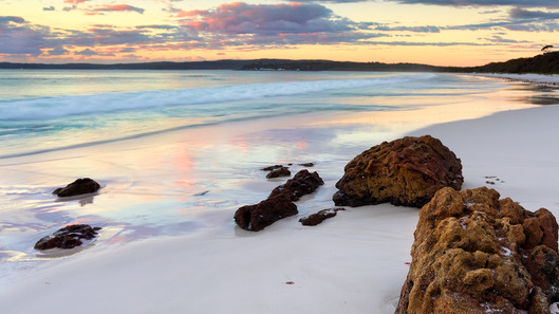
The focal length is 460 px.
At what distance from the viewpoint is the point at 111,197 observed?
7.13 meters

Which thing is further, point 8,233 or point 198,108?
point 198,108

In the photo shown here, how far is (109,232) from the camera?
5.55 metres

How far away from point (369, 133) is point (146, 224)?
27.9 feet

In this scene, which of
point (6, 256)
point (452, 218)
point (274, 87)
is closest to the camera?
point (452, 218)

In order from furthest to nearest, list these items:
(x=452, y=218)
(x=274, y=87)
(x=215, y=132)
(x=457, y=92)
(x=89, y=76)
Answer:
(x=89, y=76), (x=274, y=87), (x=457, y=92), (x=215, y=132), (x=452, y=218)

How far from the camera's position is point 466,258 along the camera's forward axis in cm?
247

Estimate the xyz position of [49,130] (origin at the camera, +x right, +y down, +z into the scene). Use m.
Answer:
(-7.59, -0.88, 17.29)

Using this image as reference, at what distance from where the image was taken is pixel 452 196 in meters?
3.27

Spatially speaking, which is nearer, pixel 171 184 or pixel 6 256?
pixel 6 256

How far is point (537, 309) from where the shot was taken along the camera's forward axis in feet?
7.77

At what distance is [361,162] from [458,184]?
4.16ft

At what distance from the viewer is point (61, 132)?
54.6 feet

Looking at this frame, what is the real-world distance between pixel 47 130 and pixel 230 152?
9.37 meters

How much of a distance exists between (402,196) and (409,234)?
3.07ft

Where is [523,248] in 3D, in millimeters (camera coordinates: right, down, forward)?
(1648, 626, 2878)

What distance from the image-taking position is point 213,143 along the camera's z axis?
40.7ft

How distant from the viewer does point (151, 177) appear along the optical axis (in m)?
8.38

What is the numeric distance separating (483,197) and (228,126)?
45.1 feet

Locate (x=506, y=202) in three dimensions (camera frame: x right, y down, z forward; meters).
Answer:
(1.71, 0.34, 3.24)

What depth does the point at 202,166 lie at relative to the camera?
9167 mm

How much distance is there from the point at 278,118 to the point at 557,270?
1615 cm

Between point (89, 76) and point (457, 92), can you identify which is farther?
point (89, 76)
